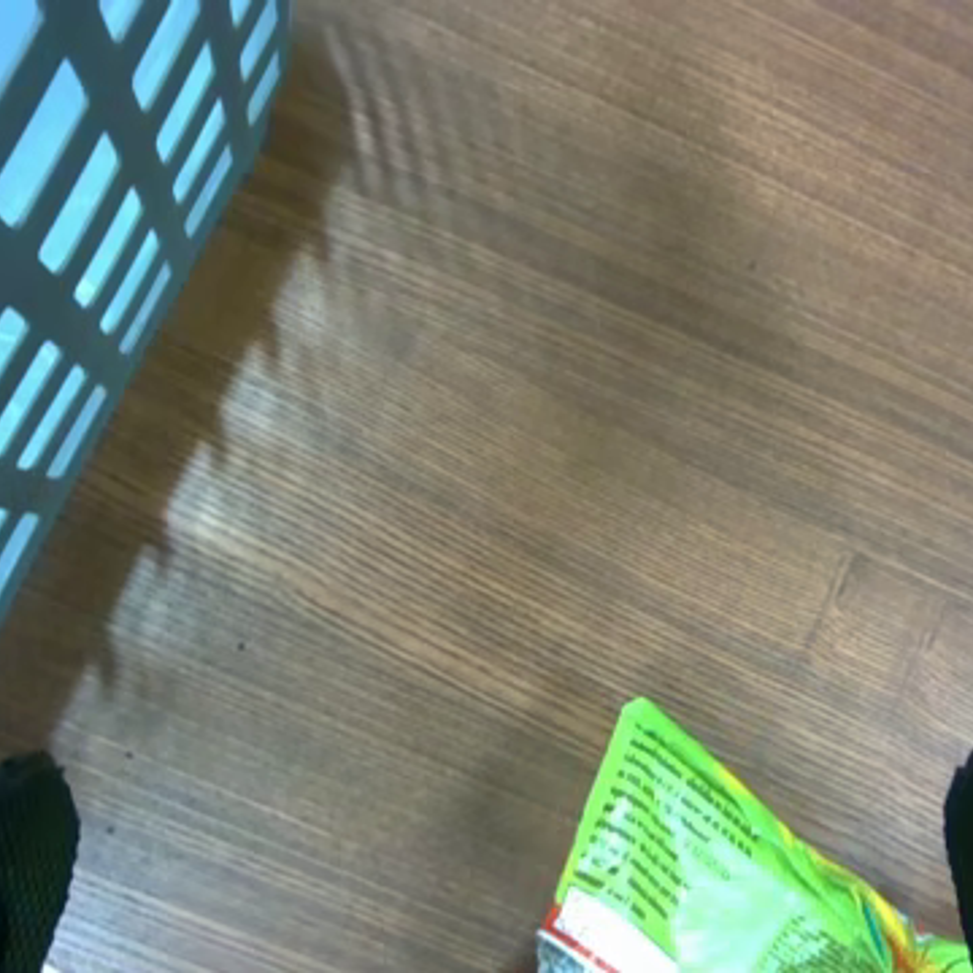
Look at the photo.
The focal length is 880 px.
Operator: fingertips—the green packet at pixel (695, 890) distance?
Robot: 183 mm
